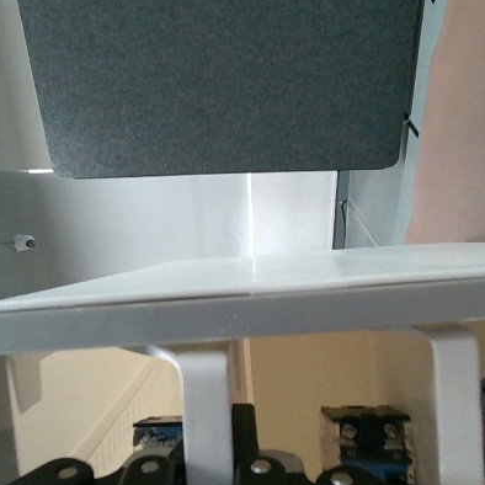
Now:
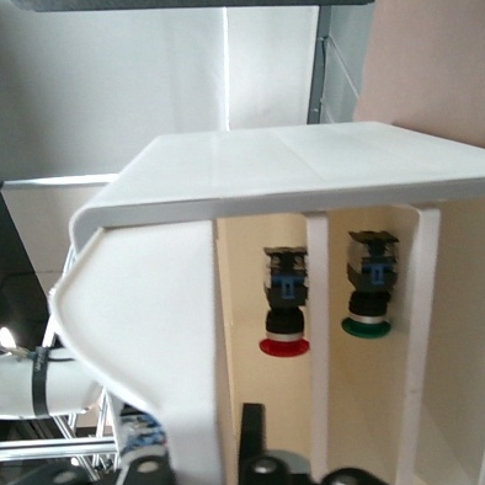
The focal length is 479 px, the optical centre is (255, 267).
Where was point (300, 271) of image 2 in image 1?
[397, 453]
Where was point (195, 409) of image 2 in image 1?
moved
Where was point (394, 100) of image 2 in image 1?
[463, 217]
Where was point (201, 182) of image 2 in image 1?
[213, 281]
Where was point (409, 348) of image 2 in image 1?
out of view
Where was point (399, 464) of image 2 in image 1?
out of view
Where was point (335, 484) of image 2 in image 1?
on the gripper
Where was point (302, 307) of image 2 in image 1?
out of view
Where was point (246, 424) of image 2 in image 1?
on the gripper
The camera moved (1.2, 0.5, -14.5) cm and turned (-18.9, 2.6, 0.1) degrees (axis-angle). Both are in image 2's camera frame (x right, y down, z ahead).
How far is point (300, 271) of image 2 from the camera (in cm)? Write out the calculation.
In image 1: (397, 453)
Lens distortion: small
Without the rotation = (397, 453) rotated by (18.9, -2.6, -0.1) degrees = (365, 285)
Disparity in x = 365 - 300 = 65 px
Pixels from centre = 365 - 255 = 110 px
Depth = (focal length * move right - pixels from centre * move ahead) / disparity = (479 * 1.2 - 110 * (-14.5)) / 65 = (574.8 - (-1595)) / 65 = 2169.8 / 65 = 33.4 cm
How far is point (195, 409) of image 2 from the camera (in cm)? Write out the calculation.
In image 1: it moved, so can't triangulate
Estimated depth ≈ 11.4 cm
